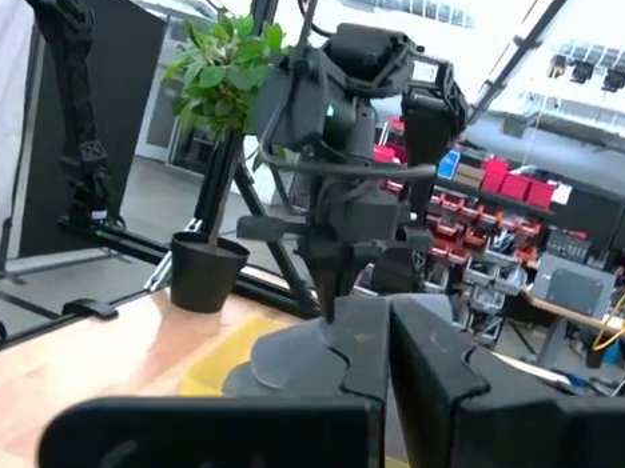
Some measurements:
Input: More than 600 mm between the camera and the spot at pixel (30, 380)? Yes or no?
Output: no
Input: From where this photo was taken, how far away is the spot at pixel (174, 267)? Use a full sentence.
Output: The depth of the spot at pixel (174, 267) is 660 mm.
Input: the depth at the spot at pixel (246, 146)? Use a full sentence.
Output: Along the camera's viewing axis, the spot at pixel (246, 146) is 657 mm out.
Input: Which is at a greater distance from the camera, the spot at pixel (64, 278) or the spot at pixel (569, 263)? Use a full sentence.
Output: Between the spot at pixel (64, 278) and the spot at pixel (569, 263), the more distant from the lens is the spot at pixel (64, 278).
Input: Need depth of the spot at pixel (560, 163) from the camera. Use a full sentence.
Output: The depth of the spot at pixel (560, 163) is 3955 mm.
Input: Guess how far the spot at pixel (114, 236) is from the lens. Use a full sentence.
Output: The picture puts the spot at pixel (114, 236) at a depth of 843 mm.
